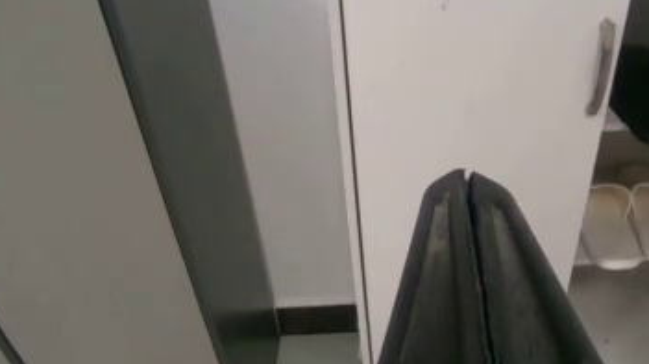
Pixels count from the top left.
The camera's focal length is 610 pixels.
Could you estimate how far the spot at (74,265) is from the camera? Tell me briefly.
Its depth is about 67.6 cm.
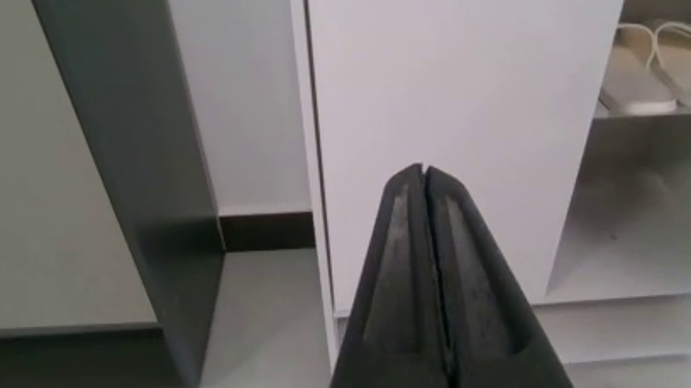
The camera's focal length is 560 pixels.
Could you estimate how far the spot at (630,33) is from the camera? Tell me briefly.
Its depth is about 59.6 cm.
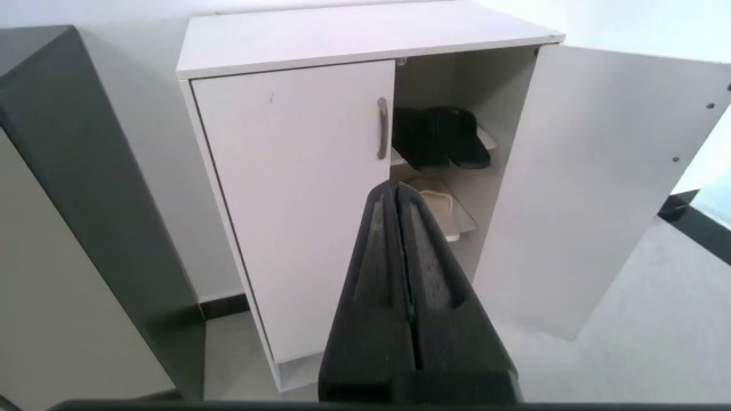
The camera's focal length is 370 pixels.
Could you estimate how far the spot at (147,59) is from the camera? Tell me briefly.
Its depth is about 62.1 cm.
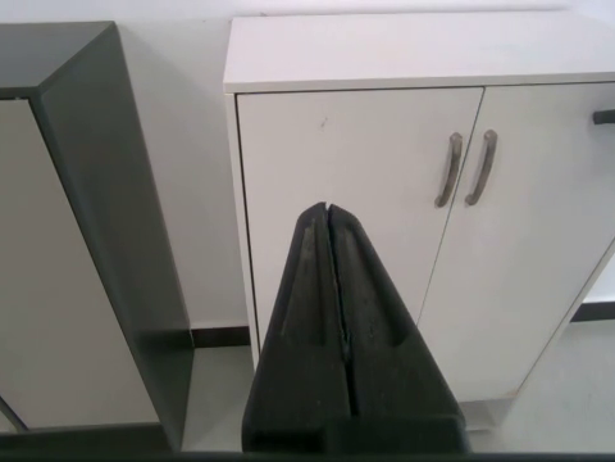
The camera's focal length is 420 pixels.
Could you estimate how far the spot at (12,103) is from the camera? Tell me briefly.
Its depth is about 36.5 cm.
